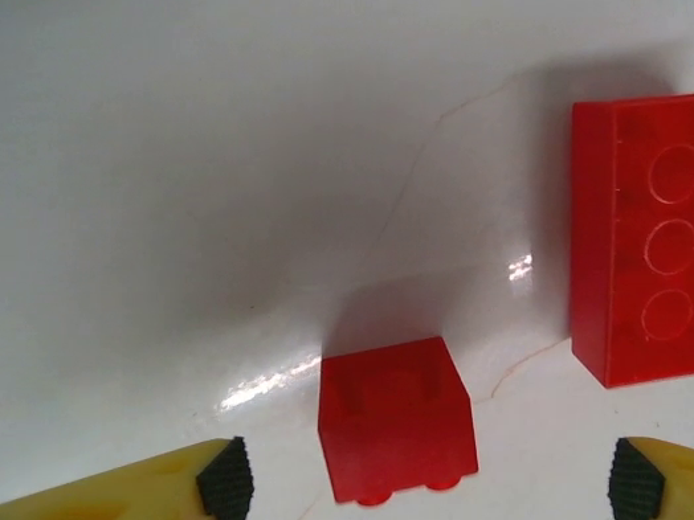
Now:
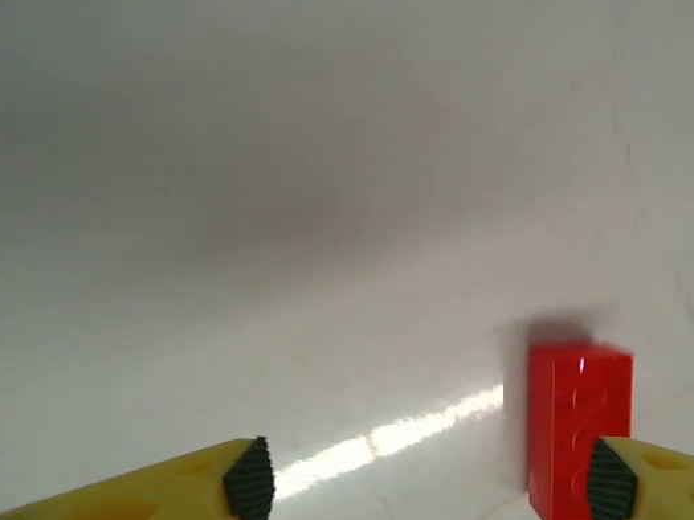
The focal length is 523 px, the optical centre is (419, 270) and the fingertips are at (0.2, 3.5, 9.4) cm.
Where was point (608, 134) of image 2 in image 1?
out of view
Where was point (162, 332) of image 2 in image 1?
out of view
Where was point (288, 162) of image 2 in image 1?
out of view
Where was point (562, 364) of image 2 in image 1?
[630, 117]
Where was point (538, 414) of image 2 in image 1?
[587, 213]
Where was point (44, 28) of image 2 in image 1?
out of view
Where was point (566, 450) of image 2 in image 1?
[633, 267]
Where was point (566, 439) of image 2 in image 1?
[634, 249]
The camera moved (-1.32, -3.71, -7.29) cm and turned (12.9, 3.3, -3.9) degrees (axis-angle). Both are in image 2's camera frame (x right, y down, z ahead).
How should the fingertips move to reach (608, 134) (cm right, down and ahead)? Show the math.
Match in image 1: out of view, so can't triangulate
Depth by eye ≈ 19.8 cm
Right of the camera = (x − centre x) × depth ÷ focal length = (608 − 419) × 19.8 ÷ 523 = 7.2 cm
Down from the camera = (y − centre y) × depth ÷ focal length = (134 − 270) × 19.8 ÷ 523 = -5.1 cm
From the fingertips = (right, down, depth) − fingertips = (7.2, -5.1, 19.8) − (0.2, 3.5, 9.4) = (7.0, -8.6, 10.4) cm
Between the fingers? no
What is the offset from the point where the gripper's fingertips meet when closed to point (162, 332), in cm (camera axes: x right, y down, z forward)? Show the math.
Match in image 1: out of view, so can't triangulate
Depth by eye ≈ 17.5 cm
Right of the camera = (x − centre x) × depth ÷ focal length = (162 − 419) × 17.5 ÷ 523 = -8.6 cm
Down from the camera = (y − centre y) × depth ÷ focal length = (332 − 270) × 17.5 ÷ 523 = 2.1 cm
From the fingertips = (right, down, depth) − fingertips = (-8.6, 2.1, 17.5) − (0.2, 3.5, 9.4) = (-8.8, -1.4, 8.1) cm
Between the fingers? no
